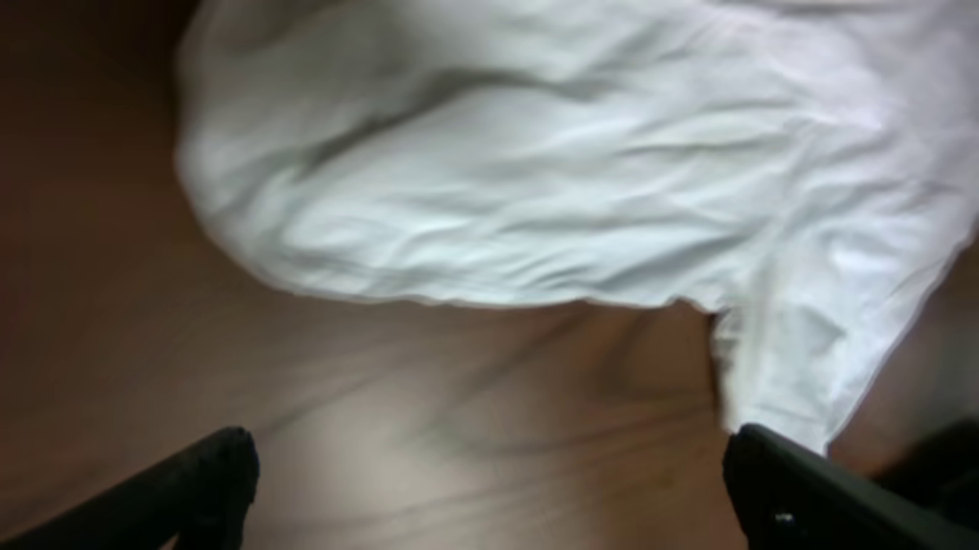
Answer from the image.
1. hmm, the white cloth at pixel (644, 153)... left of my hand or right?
The white cloth at pixel (644, 153)? right.
